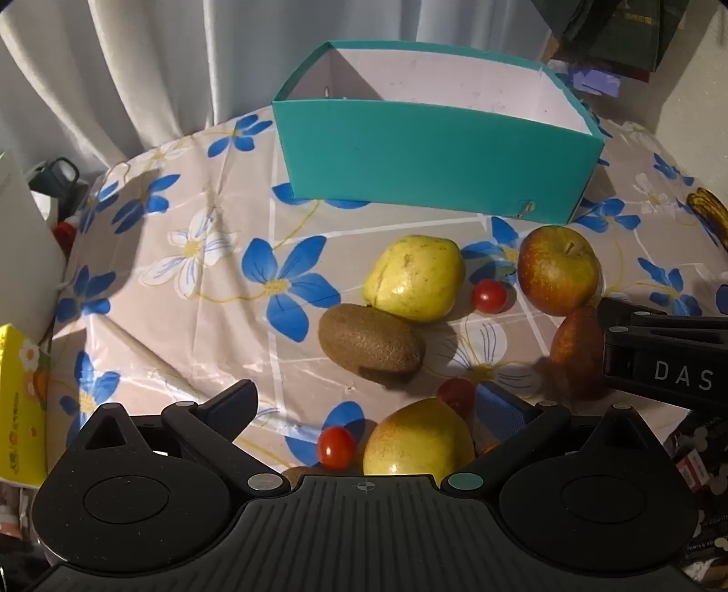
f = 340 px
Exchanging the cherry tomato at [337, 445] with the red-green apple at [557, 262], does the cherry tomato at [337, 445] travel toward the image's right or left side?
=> right
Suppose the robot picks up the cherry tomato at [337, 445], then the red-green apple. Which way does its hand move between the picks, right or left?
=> right
